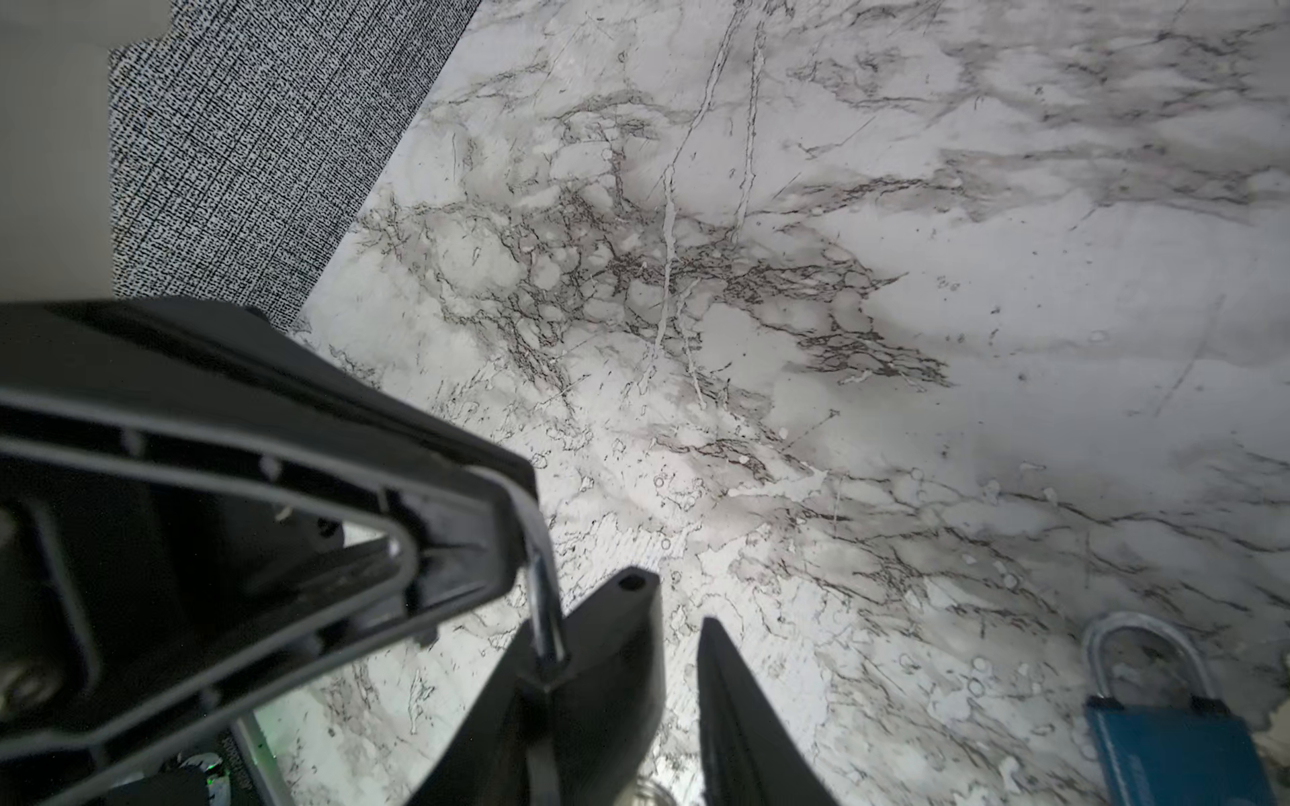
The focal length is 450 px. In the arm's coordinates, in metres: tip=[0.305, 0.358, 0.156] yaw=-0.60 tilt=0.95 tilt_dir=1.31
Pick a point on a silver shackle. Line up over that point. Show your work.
Silver shackle: at (1112, 622)
Going straight down, the gripper lands at: (621, 643)
Error right in the picture ≈ 0.129 m
Error up in the picture ≈ -0.001 m
Picture right, in the arm's axes = (cos(yaw), sin(yaw)) = (cos(-0.60), sin(-0.60)) = (0.825, -0.565)
Picture up, in the arm's axes = (-sin(yaw), cos(yaw)) = (0.565, 0.825)
Move = error right * picture right + error up * picture up = 0.129 * (0.825, -0.565) + (-0.001) * (0.565, 0.825) = (0.106, -0.074) m
Target = tip + move = (0.305, 0.358) + (0.106, -0.074) = (0.411, 0.284) m
Length of the move = sqrt(0.106^2 + (-0.074)^2) = 0.129 m
Lined up to begin with (within 0.02 m)? 0.129 >= 0.02, so no
